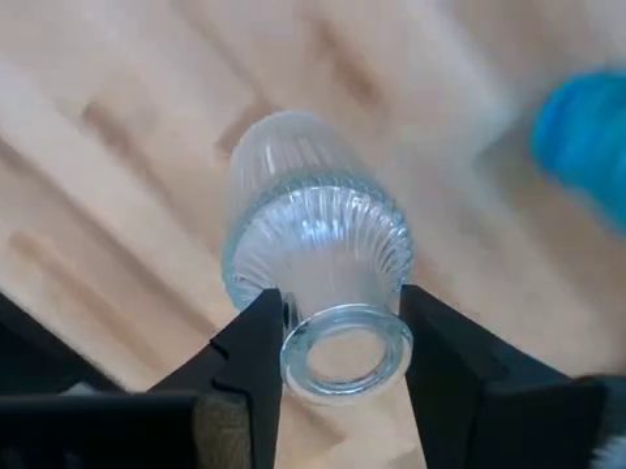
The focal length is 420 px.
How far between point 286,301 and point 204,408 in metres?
0.059

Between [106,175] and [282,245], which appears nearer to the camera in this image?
[282,245]

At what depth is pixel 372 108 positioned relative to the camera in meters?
0.224

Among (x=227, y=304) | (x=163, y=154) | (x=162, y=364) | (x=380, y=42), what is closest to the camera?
(x=380, y=42)

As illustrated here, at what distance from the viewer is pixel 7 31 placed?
0.219 m

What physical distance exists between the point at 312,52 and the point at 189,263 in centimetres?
14.5

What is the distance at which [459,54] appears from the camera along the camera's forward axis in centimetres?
21.2

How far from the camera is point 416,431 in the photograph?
309mm

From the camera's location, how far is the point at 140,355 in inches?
11.73

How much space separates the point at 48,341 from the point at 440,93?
0.308m

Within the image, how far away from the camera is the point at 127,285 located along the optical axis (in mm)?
276

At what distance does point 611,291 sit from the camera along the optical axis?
256 mm

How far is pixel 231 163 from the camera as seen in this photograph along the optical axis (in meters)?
0.237

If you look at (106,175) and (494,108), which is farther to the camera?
(106,175)

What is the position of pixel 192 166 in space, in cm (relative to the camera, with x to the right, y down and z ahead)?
(-6.9, -3.9, 24.1)

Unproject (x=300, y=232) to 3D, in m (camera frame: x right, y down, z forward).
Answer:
(-0.004, -0.001, 0.120)

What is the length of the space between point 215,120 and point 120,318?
0.508ft
